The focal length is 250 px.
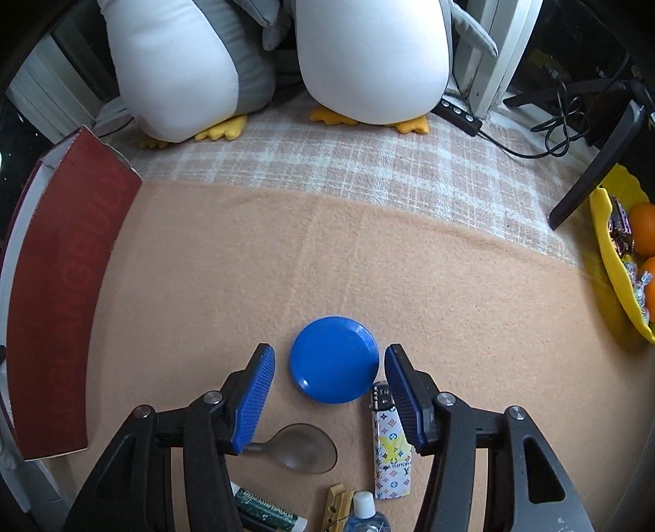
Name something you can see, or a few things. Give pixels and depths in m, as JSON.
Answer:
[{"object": "patterned lighter", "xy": [390, 450], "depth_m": 0.118}, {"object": "blue round lid", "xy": [335, 359], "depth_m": 0.131}, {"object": "desk", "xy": [229, 262], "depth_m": 0.164}]

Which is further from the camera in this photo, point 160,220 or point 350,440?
point 160,220

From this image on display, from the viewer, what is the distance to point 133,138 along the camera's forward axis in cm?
22.4

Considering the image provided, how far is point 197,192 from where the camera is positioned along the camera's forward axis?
0.598 feet

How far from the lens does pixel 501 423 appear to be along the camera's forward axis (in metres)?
0.061

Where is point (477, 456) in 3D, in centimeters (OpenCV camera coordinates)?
(10.0, 11.6, 11.9)

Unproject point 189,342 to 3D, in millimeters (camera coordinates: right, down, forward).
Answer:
(-95, 40, 152)

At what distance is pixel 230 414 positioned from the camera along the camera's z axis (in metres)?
0.069

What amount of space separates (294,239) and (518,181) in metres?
0.201

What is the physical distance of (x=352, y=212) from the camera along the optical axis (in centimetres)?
16.5

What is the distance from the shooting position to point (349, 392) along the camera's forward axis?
0.417ft

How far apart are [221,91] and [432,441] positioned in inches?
10.10

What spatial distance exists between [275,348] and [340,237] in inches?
3.20

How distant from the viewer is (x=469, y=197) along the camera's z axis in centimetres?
16.3

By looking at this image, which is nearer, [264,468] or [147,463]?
[147,463]

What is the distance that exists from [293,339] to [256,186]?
0.382ft

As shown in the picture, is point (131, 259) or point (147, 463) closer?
point (147, 463)

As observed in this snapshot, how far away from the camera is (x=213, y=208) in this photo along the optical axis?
176 mm
